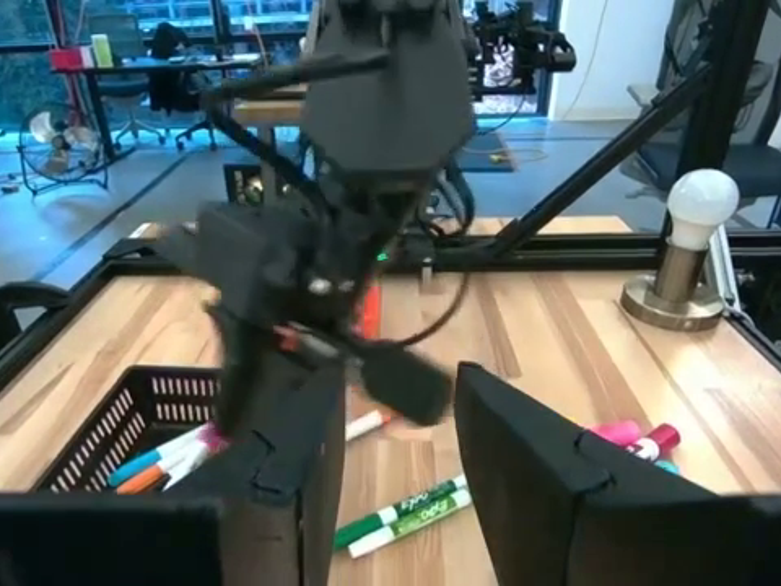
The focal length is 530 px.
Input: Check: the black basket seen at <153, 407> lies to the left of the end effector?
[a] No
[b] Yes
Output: b
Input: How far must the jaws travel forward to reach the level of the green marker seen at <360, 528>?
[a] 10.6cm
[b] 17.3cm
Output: b
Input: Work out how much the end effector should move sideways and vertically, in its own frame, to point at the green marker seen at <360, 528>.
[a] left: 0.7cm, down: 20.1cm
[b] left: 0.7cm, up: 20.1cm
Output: a
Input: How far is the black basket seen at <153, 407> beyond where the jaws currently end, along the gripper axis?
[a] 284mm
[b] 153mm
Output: a
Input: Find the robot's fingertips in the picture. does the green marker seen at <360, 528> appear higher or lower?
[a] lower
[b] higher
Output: a
